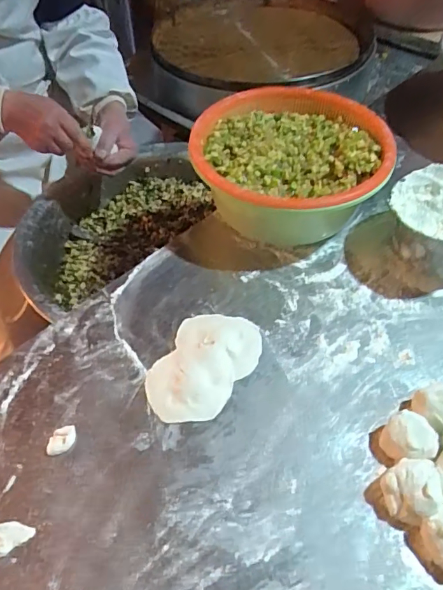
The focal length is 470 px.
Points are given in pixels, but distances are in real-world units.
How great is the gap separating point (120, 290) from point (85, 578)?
32.8 centimetres

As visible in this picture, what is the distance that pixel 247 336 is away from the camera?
0.57 metres

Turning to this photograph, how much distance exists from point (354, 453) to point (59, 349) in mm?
357

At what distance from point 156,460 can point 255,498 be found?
10.7 centimetres

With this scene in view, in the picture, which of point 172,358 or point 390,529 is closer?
point 390,529

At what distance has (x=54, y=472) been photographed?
1.578 feet

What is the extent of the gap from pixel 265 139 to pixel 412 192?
0.22 meters

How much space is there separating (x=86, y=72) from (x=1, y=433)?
684 mm

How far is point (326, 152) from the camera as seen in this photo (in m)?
0.67

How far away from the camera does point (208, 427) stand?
50.6cm

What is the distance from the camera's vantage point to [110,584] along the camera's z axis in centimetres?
41.9

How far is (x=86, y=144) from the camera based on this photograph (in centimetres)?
78.0

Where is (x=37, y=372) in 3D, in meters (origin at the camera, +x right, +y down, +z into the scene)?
(-0.215, 0.090, 0.553)

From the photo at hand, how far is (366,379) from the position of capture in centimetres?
53.9

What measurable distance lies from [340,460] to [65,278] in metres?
0.61

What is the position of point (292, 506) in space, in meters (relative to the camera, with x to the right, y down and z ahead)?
(0.068, 0.203, 0.455)

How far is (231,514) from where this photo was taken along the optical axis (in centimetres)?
45.2

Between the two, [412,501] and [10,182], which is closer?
[412,501]

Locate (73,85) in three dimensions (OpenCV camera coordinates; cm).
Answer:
(-28.5, -40.4, 91.0)

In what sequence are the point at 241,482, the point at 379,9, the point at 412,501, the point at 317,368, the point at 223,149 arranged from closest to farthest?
the point at 412,501 < the point at 241,482 < the point at 317,368 < the point at 223,149 < the point at 379,9

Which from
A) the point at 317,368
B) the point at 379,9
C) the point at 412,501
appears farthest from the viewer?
the point at 379,9

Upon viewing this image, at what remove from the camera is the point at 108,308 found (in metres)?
0.61

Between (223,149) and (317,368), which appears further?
(223,149)
